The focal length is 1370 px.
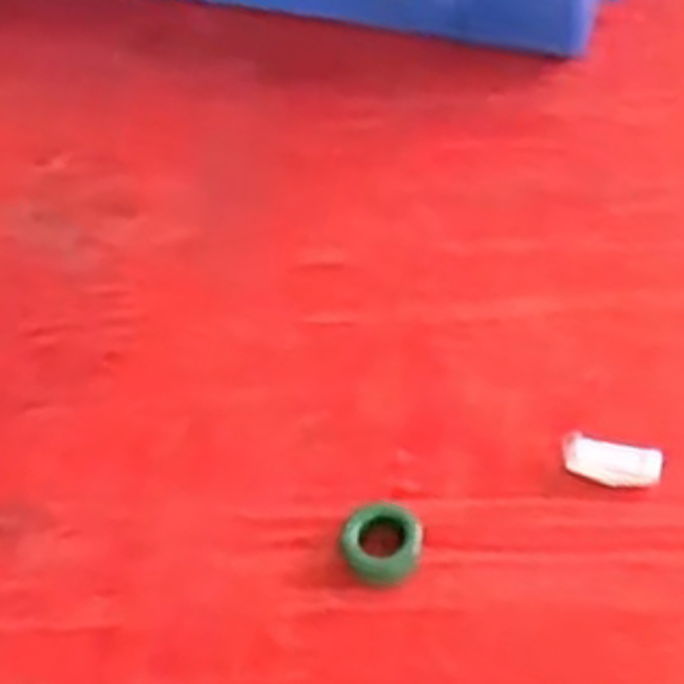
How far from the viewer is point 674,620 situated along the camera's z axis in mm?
504

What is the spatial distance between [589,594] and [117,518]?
19.1 centimetres

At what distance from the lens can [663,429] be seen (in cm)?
55.5

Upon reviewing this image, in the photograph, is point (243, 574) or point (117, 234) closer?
point (243, 574)

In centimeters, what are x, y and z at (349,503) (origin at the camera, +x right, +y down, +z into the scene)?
(0.3, 6.4, 54.9)

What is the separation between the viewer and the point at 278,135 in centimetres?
71.6

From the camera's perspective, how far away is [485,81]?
2.375 ft

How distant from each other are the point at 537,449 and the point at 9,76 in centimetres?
38.2

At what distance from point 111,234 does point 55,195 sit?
4.3 cm

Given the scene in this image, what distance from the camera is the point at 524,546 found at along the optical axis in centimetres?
52.7

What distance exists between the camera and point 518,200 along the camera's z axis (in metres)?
0.66

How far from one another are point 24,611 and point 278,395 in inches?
5.44

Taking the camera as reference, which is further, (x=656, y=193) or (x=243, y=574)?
(x=656, y=193)

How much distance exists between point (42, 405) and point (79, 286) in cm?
7.0

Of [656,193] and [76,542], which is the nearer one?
[76,542]

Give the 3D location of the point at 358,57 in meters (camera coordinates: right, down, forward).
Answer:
(0.009, -0.157, 0.750)

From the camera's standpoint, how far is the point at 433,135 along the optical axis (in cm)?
70.3

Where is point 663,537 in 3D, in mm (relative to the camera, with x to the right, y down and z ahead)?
(124, 76, 524)

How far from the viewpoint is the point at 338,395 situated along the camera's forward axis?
59.2cm

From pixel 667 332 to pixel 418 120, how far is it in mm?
192

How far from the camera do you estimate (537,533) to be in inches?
20.87
